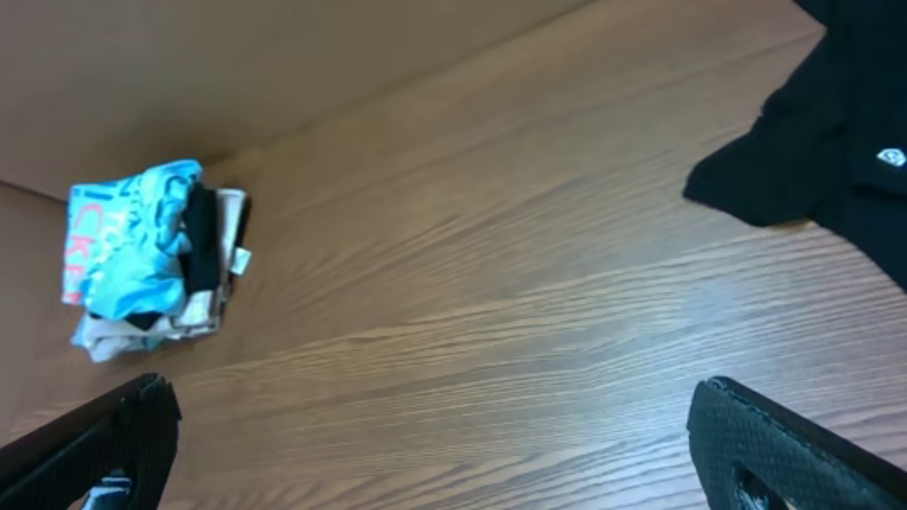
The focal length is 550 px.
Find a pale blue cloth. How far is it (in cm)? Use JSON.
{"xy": [127, 240], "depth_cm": 77.4}
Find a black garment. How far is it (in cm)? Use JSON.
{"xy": [198, 262], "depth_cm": 77.5}
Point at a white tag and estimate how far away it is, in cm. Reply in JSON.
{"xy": [240, 259], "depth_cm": 83.5}
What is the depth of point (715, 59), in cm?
62.2
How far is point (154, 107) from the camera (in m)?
0.83
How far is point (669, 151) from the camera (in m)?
0.60
